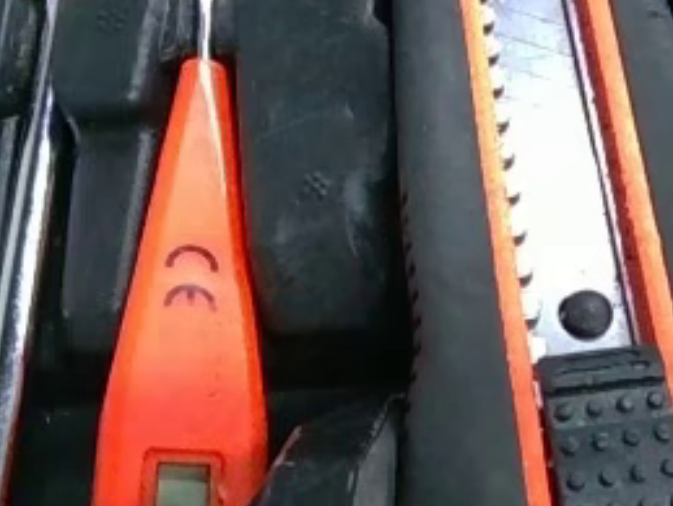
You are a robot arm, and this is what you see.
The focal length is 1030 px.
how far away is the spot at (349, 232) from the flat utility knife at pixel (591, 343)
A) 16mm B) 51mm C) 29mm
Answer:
C
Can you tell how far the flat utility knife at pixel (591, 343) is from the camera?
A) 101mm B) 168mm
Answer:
A
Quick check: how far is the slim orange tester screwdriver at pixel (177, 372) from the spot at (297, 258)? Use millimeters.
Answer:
17mm
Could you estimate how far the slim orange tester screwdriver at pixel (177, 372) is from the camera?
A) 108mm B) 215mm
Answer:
A
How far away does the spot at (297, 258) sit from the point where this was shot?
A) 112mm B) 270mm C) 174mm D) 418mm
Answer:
A
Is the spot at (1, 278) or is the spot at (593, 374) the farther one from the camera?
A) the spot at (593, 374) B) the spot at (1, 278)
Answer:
B
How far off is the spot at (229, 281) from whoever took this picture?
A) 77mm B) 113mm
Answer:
B
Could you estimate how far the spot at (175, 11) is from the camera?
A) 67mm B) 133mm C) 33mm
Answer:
B
